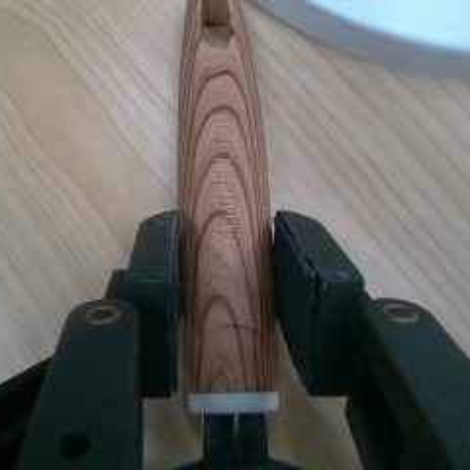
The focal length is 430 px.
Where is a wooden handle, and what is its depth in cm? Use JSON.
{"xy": [230, 337], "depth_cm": 8.4}
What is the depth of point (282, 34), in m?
0.136
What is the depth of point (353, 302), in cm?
7.2
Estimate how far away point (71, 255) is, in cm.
11.8
